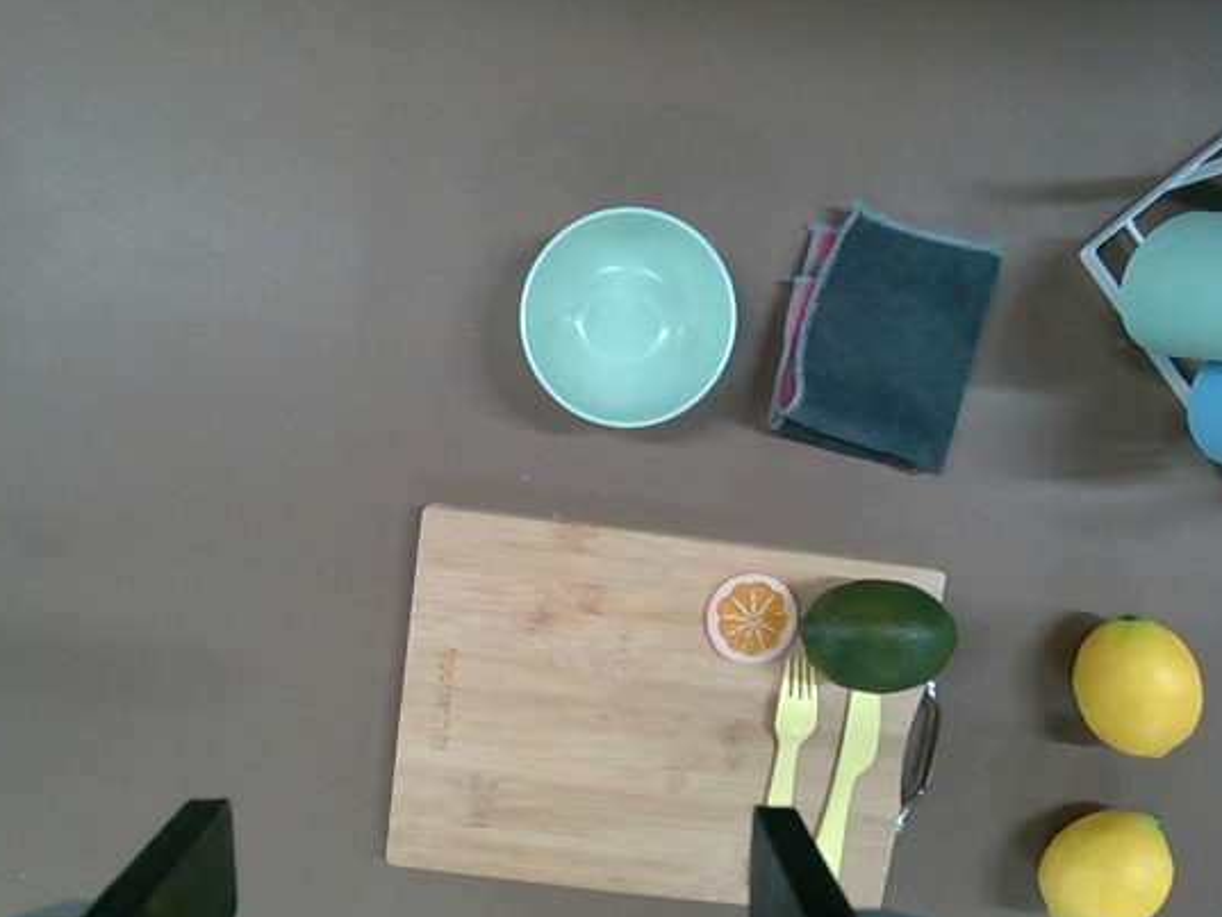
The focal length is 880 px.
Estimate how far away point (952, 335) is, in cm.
52.6
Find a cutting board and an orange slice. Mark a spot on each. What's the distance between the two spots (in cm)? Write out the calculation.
Cutting board: at (581, 742), depth ≈ 55.9 cm
Orange slice: at (752, 606), depth ≈ 54.4 cm
Difference across the image ≈ 13.7 cm
Depth difference = 55.9 - 54.4 = 1.5 cm
Straight-line distance = √(difference across the image² + depth difference²) = √(13.7² + 1.5²) = 13.8 cm
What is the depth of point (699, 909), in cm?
58.9
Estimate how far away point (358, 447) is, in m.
0.548
